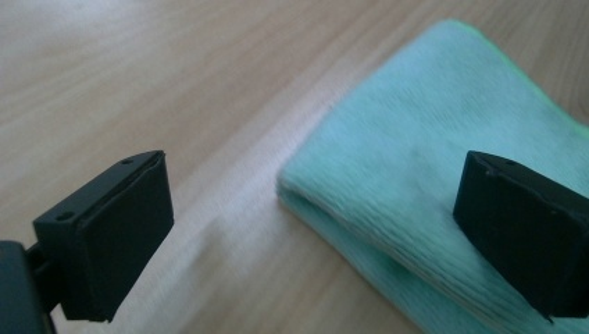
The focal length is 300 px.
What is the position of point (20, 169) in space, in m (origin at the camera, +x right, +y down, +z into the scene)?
(-0.121, 0.001, 0.132)

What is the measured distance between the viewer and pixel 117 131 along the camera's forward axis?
0.142 meters

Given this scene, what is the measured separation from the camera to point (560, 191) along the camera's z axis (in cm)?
6.3

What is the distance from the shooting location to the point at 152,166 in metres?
0.079

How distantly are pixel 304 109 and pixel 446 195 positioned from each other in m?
0.082

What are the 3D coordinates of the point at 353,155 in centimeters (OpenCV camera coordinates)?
(2.0, -0.4, 10.0)

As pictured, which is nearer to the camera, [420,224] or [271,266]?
[420,224]

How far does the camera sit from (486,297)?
7.9cm

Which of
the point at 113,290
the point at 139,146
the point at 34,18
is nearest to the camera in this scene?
the point at 113,290

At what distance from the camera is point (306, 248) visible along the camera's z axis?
4.97 inches

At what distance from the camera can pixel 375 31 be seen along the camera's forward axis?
0.177 m

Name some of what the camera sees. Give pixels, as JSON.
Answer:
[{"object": "cloth", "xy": [417, 152]}]

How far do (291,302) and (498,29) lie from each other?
0.199 m

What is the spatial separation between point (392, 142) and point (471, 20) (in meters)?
0.140

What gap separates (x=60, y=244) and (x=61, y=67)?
141 millimetres

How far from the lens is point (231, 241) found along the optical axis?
0.125 metres

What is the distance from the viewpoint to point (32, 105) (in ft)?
0.473

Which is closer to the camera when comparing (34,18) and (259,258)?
(259,258)
